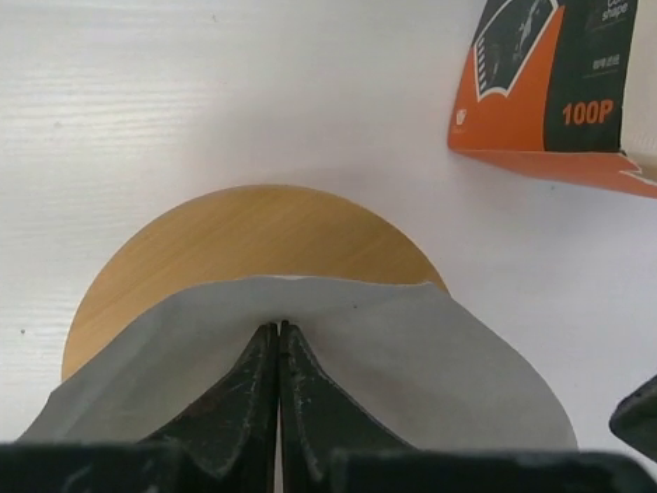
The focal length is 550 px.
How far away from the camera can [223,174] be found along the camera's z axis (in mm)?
282

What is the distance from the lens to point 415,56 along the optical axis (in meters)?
0.29

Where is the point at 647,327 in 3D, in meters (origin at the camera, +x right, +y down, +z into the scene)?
(0.197, 0.050, 0.349)

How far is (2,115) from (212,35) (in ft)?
0.36

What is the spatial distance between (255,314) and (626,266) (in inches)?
10.88

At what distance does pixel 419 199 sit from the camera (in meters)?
0.30

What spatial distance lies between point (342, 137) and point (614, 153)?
0.14 m

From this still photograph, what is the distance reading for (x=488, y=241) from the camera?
317 millimetres

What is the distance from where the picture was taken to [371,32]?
281mm

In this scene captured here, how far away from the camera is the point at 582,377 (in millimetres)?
348

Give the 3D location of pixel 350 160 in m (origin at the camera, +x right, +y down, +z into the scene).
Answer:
(0.012, -0.046, 0.293)

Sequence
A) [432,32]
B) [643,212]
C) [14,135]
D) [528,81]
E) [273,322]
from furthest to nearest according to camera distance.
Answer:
[643,212]
[432,32]
[14,135]
[528,81]
[273,322]

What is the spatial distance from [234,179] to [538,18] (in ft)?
0.52

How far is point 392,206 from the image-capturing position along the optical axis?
303 mm

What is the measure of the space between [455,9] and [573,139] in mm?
124

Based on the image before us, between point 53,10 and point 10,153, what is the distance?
7.2 centimetres

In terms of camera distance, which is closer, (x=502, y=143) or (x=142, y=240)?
(x=142, y=240)

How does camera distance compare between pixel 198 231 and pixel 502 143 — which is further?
pixel 502 143

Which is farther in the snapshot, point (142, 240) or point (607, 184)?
point (607, 184)

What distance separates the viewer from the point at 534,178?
12.11 inches

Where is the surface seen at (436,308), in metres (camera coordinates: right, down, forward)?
(0.030, 0.017, 0.154)

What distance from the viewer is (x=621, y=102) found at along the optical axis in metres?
0.18

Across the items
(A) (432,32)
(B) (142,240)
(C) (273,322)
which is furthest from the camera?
(A) (432,32)
